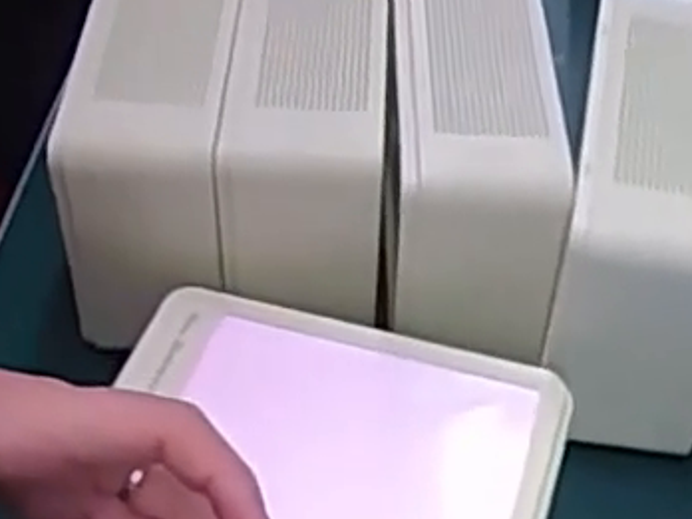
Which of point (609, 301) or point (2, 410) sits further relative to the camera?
point (609, 301)

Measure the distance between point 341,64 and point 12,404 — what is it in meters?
0.232

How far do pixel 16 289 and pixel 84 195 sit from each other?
0.057m

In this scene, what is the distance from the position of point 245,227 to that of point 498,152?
0.085 meters

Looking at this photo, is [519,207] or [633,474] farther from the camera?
[633,474]

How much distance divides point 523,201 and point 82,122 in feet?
0.487

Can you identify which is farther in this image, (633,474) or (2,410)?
(633,474)

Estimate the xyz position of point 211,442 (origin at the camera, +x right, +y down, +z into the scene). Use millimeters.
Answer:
(-32, 44, 305)

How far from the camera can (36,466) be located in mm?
305

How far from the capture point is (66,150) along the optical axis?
41.4 cm

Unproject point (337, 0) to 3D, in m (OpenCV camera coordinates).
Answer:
(-0.003, -0.098, 0.481)

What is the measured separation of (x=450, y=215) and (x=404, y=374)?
0.178 ft

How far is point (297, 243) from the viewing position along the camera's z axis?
0.415 meters

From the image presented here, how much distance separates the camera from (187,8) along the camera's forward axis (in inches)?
18.43

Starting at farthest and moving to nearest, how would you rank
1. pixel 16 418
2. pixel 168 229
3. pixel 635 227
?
1. pixel 168 229
2. pixel 635 227
3. pixel 16 418

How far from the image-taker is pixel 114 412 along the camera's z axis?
0.304 m

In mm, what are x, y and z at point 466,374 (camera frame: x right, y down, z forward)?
(38, 37, 403)

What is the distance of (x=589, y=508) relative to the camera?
1.403 feet

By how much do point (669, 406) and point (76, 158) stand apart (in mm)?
214

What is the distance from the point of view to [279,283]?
16.64 inches

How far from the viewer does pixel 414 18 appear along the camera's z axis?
1.573 feet

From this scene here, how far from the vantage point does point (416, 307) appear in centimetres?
43.9

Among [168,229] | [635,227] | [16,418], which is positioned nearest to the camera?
[16,418]
